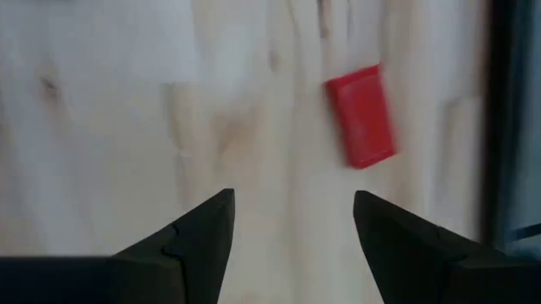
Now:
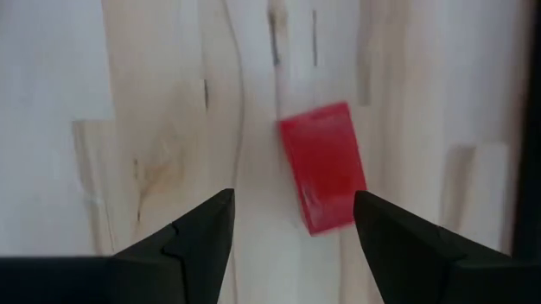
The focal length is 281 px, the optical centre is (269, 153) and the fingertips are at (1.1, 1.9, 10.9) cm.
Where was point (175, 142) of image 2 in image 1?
[246, 100]
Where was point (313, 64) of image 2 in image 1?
[347, 35]
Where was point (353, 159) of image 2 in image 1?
[383, 111]
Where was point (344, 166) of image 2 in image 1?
[378, 114]
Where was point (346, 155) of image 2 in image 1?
[378, 109]
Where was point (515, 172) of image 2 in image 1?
[482, 119]
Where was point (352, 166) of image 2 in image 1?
[383, 114]
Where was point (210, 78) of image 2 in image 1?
[274, 49]
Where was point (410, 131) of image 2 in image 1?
[415, 89]
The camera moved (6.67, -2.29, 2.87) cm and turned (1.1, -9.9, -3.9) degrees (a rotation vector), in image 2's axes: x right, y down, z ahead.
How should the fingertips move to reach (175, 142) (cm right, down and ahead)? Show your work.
In image 1: (246, 100)
Lens distortion: small
With the camera's turn undone = (246, 100) rotated by (-1.1, 9.9, 3.9) degrees = (298, 106)
Disparity in x = 298 - 175 = 123 px
Pixels from centre = 298 - 269 = 29 px
Depth = (focal length * move right - pixels from centre * move ahead) / disparity = (281 * 6.67 - 29 * 2.87) / 123 = (1874.27 - 83.23) / 123 = 1791.04 / 123 = 14.6 cm
Right of the camera = (x - centre x) * depth / focal length = (175 - 269) * 14.6 / 281 = -4.9 cm
Down from the camera = (y - centre y) * depth / focal length = (142 - 153) * 14.6 / 281 = -0.6 cm
Offset = (right, down, depth) - fingertips = (-4.9, -0.6, 14.6) - (1.1, 1.9, 10.9) = (-6.0, -2.5, 3.7) cm
Between the fingers? no
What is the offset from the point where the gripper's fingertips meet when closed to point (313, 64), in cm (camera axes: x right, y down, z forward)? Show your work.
In image 1: (347, 35)
Lens distortion: small
With the camera's turn undone = (347, 35) rotated by (-1.1, 9.9, 3.9) degrees = (410, 41)
Disparity in x = 410 - 313 = 97 px
Pixels from centre = 410 - 269 = 141 px
Depth = (focal length * move right - pixels from centre * move ahead) / disparity = (281 * 6.67 - 141 * 2.87) / 97 = (1874.27 - 404.67) / 97 = 1469.6 / 97 = 15.2 cm
Right of the camera = (x - centre x) * depth / focal length = (313 - 269) * 15.2 / 281 = 2.4 cm
Down from the camera = (y - centre y) * depth / focal length = (64 - 153) * 15.2 / 281 = -4.8 cm
Offset = (right, down, depth) - fingertips = (2.4, -4.8, 15.2) - (1.1, 1.9, 10.9) = (1.3, -6.7, 4.3) cm
Between the fingers? no
